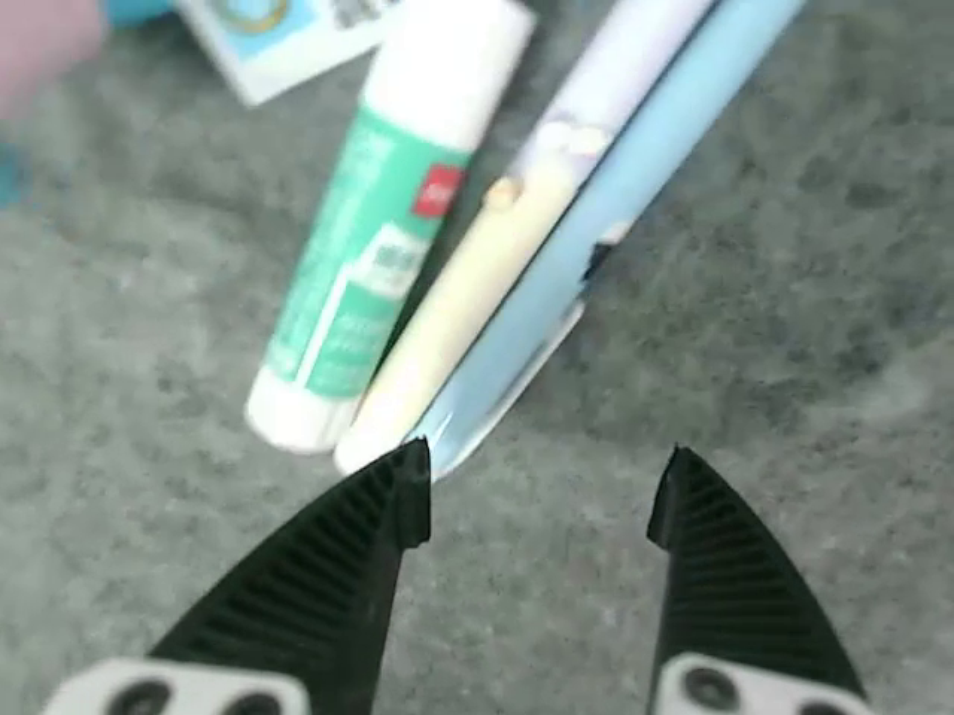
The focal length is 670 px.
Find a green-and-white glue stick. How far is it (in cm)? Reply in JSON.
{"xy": [395, 224], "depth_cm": 11.5}
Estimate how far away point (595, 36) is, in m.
0.117
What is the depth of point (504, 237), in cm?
12.5
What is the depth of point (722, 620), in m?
0.086
